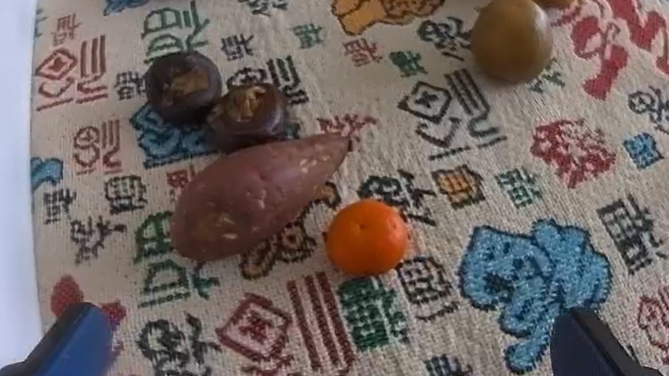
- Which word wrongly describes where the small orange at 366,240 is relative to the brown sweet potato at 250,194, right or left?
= left
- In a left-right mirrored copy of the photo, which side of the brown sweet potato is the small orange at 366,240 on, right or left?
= left
